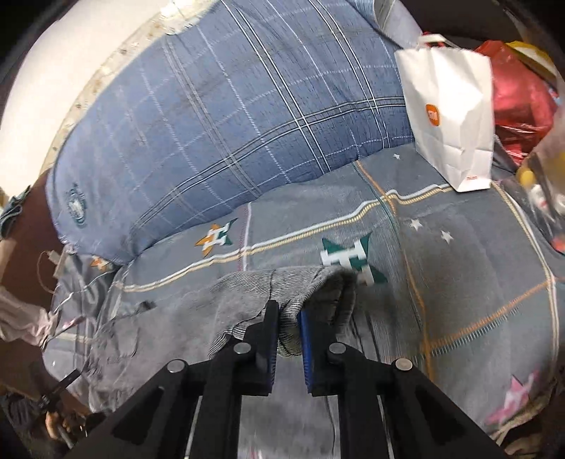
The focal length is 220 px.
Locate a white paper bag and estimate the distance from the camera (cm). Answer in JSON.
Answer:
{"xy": [448, 117], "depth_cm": 19.7}

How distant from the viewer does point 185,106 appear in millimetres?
331

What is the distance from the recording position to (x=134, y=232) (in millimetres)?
506

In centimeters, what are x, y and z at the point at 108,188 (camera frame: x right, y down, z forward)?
(-48.0, -15.7, 42.3)

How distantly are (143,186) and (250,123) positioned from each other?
29.9 cm

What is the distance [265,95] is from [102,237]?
632mm

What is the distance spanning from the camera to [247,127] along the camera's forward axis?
1.193 ft

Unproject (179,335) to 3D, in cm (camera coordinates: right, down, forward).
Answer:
(-16.9, 14.1, 29.2)

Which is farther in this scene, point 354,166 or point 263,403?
point 354,166

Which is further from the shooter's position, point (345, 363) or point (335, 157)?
point (335, 157)

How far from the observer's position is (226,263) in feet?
1.174

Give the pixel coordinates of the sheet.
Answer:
[477,268]

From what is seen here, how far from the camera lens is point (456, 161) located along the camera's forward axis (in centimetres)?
23.2

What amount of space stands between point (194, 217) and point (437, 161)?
529mm

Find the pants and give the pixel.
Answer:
[300,293]

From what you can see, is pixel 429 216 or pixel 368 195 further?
pixel 368 195

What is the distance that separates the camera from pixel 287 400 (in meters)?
0.211

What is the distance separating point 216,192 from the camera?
45.0 centimetres

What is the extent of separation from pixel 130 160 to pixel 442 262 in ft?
2.069

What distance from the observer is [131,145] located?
368 mm
